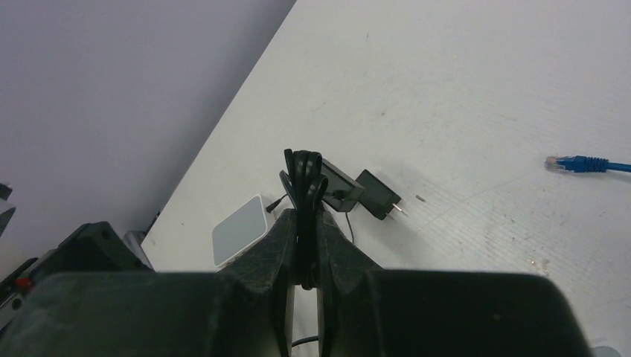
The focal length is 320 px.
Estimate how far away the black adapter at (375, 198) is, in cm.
36.3
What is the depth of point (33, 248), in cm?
52.9
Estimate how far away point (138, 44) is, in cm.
49.3
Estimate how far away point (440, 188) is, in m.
0.350
